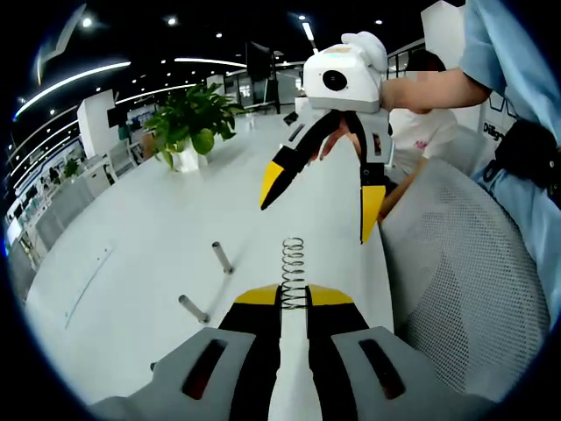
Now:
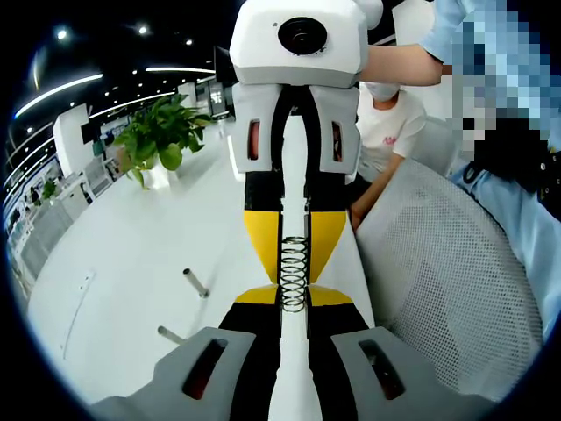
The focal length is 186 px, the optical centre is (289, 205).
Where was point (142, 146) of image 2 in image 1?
[174, 129]
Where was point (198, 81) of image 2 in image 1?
[227, 73]
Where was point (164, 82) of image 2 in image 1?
[193, 72]
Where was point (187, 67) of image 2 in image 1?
[217, 60]
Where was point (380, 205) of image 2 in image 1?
[406, 201]
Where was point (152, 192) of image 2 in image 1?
[181, 174]
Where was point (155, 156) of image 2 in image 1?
[187, 140]
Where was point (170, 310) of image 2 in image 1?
[191, 284]
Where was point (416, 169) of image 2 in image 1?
[442, 171]
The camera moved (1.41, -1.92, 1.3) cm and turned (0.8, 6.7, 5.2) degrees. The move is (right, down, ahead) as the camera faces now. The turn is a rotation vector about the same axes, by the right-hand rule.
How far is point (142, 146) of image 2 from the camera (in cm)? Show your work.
In image 1: (174, 129)
Lens distortion: too large to triangulate
Depth ~ 40.9 cm
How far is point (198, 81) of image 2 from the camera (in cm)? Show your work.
In image 1: (227, 73)
Lens distortion: too large to triangulate
Depth ~ 439.8 cm
